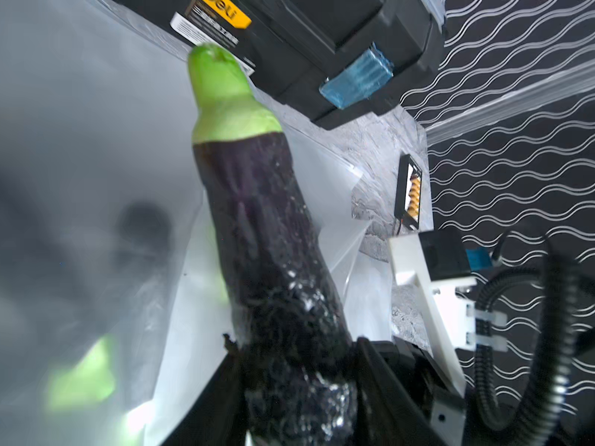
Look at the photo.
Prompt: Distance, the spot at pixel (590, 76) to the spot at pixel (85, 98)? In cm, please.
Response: 81.3

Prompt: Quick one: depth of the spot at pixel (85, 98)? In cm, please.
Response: 19.2

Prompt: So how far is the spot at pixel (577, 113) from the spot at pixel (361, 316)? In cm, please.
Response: 59.0

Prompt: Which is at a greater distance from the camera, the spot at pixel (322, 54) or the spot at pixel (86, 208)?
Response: spot at pixel (322, 54)

